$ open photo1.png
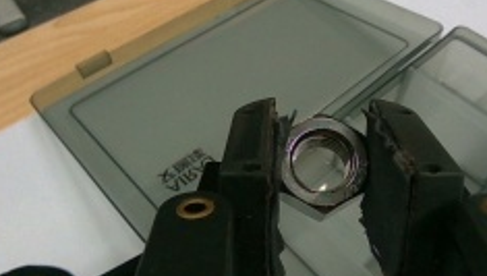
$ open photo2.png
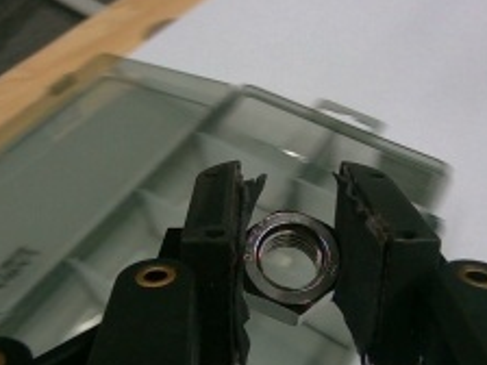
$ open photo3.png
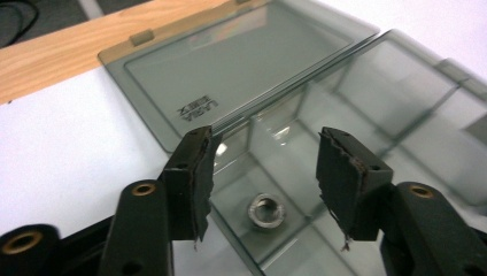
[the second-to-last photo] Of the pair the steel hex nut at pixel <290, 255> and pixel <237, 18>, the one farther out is pixel <237, 18>.
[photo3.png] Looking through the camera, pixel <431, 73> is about 18.7 cm away.
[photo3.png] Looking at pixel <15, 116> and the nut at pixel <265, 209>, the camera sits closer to the nut at pixel <265, 209>.
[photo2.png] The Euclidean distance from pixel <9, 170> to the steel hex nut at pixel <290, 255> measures 26.6 cm.
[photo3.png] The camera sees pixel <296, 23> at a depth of 25.0 cm.
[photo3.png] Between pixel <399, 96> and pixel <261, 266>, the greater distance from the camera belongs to pixel <399, 96>.
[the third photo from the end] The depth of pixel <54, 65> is 31.6 cm.
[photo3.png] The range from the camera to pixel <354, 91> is 19.7 cm.
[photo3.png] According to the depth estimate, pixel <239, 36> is 23.8 cm from the camera.
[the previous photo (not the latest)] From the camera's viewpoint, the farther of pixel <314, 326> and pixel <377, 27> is pixel <377, 27>.
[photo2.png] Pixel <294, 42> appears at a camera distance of 38.4 cm.
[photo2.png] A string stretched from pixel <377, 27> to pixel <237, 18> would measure 11.8 cm.
